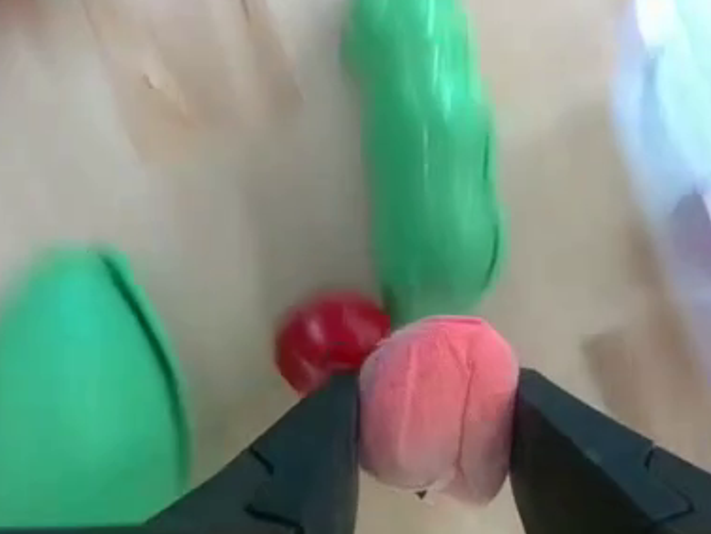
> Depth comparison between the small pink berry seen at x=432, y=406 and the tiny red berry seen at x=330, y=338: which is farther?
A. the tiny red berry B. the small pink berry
A
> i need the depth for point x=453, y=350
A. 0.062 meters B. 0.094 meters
B
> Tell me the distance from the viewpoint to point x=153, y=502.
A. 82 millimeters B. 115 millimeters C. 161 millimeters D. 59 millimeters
B
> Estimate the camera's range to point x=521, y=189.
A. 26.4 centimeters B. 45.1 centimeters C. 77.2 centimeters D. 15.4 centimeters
D
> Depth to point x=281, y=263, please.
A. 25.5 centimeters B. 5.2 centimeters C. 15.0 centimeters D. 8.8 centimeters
C
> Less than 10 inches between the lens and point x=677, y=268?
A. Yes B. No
A
